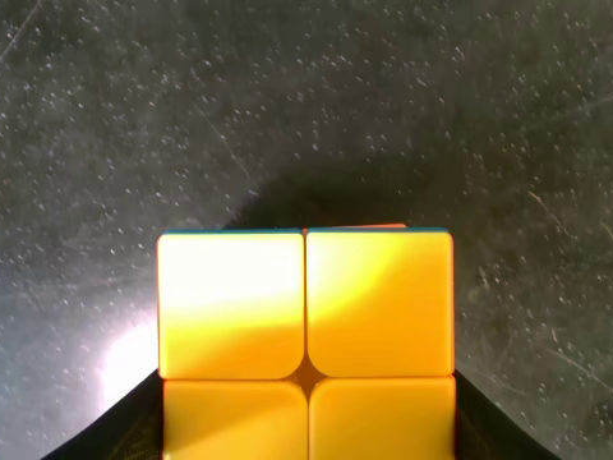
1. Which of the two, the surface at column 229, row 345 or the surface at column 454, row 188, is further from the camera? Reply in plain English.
It's the surface at column 454, row 188.
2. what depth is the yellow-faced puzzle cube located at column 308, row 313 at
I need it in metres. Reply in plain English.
It's about 0.068 m away.
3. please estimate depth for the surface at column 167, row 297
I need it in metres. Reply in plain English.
0.069 m or so.
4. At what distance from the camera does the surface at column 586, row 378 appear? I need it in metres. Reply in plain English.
The camera is 0.117 m from the surface at column 586, row 378.
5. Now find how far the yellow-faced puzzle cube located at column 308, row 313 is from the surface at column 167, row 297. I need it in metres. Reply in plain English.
About 0.023 m.
